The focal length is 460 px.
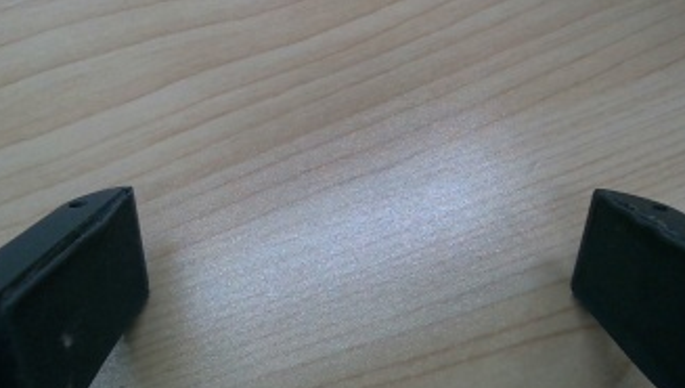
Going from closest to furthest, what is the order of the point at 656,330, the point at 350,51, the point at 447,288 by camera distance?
the point at 656,330 < the point at 447,288 < the point at 350,51

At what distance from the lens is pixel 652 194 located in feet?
0.373

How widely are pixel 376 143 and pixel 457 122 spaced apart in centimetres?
2.2

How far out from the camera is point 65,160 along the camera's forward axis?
111mm

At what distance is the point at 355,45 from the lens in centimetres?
12.9

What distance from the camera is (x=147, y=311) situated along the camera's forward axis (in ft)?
0.322

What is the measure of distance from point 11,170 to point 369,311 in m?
0.093

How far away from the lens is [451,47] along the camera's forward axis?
129mm

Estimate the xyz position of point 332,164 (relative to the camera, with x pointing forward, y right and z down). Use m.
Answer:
(0.114, -0.003, -0.007)

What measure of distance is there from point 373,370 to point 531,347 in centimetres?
3.5

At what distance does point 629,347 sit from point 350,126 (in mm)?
76

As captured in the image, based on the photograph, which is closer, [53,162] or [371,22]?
[53,162]

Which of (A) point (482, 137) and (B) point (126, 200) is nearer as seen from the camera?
(B) point (126, 200)

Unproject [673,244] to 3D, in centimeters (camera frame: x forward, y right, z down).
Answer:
(7.0, 5.0, 0.8)

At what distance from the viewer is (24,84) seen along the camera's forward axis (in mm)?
119

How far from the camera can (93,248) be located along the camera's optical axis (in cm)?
7.1

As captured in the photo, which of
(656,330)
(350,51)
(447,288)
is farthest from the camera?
(350,51)

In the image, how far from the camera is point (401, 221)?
108 mm

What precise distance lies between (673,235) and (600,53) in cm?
7.8

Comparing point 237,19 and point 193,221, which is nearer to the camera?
point 193,221

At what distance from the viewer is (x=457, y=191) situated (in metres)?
0.112

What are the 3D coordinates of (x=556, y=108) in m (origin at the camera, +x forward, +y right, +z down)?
(0.123, 0.057, -0.023)

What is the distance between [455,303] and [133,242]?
69 millimetres
